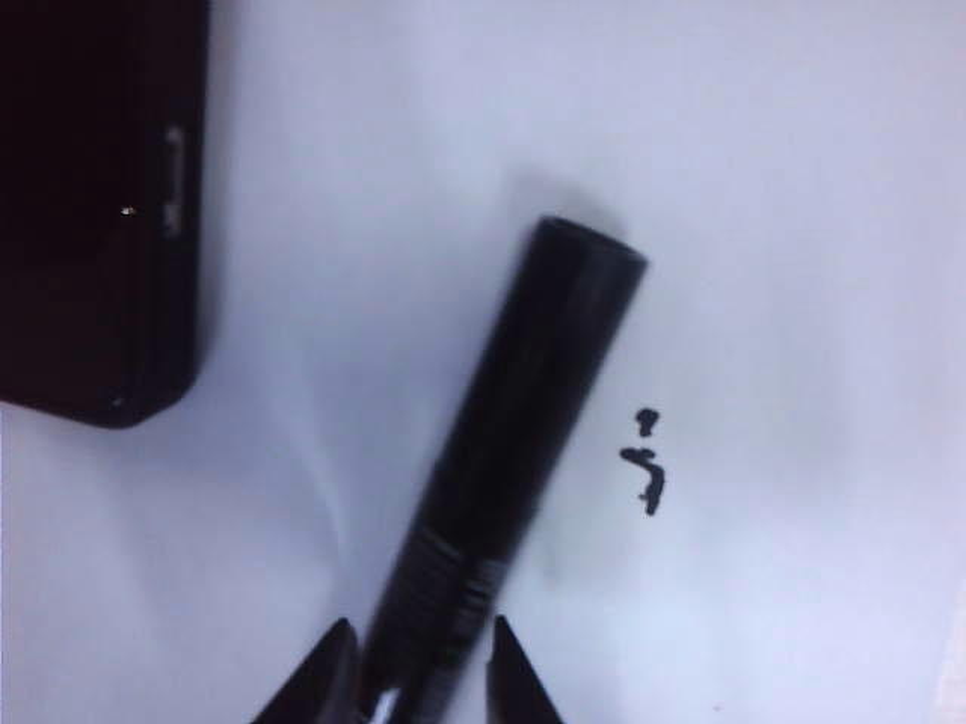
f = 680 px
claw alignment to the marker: right: 1.1 centimeters and up: 1.8 centimeters
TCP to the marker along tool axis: 1.3 centimeters
